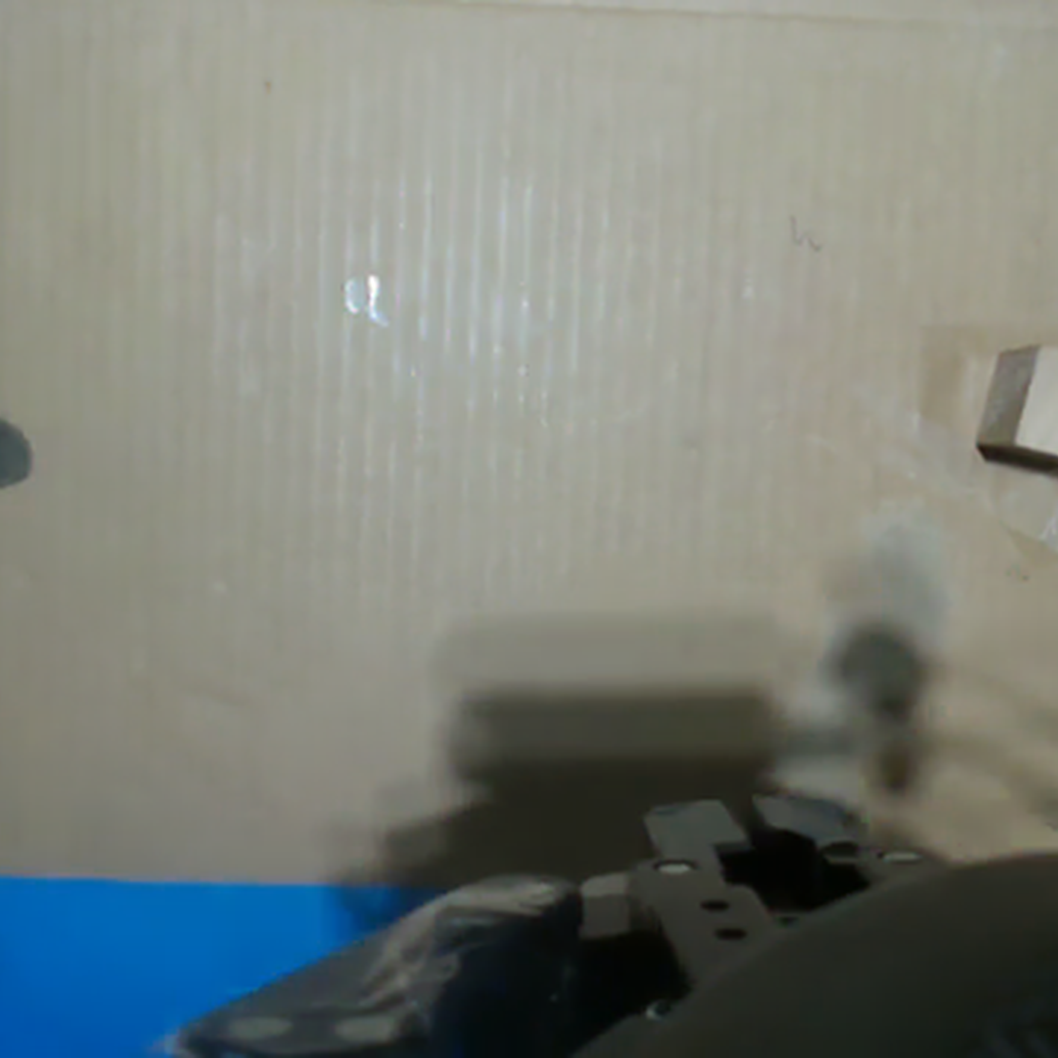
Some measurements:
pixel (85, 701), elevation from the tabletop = 0.0in.
